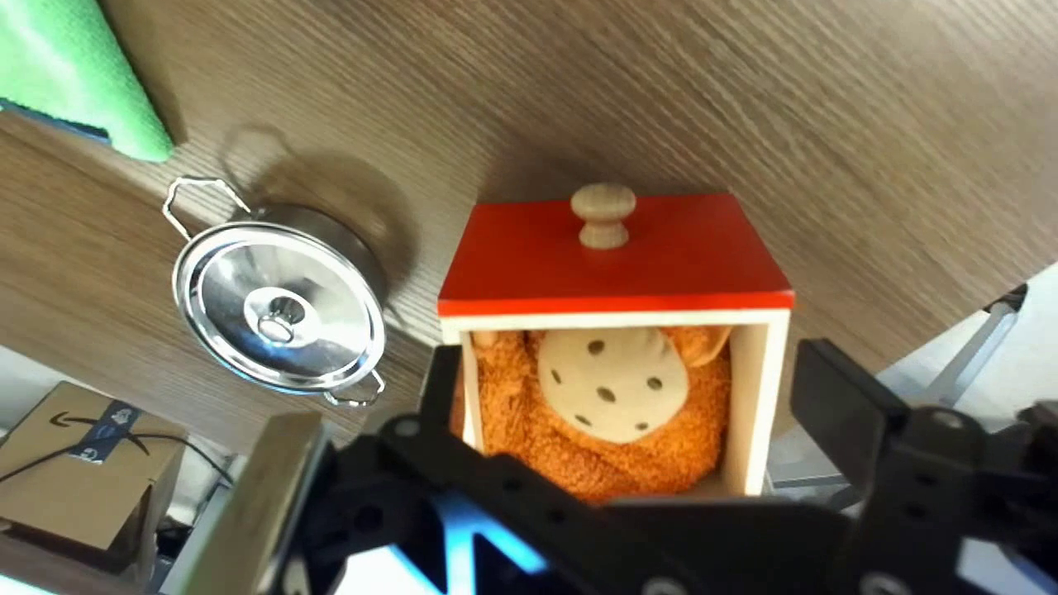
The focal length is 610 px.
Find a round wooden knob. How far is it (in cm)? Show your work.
Position in the image: (604, 201)
Opposite edges: (603, 183), (603, 249)
Apparent span = 249 - 183 = 66 px
Actual span ≈ 2.4 cm
Depth = focal length * actual span / apparent span = 610 * 2.4 / 66 = 22.2 cm
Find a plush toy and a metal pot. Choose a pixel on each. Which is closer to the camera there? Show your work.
Plush toy: pixel (604, 397), depth ≈ 21.4 cm
Metal pot: pixel (277, 273), depth ≈ 27.3 cm
Comparison: 21.4 < 27.3
Closer to the camera: plush toy
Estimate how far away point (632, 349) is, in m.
0.209
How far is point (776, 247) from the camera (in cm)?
27.6
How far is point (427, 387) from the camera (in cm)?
13.0
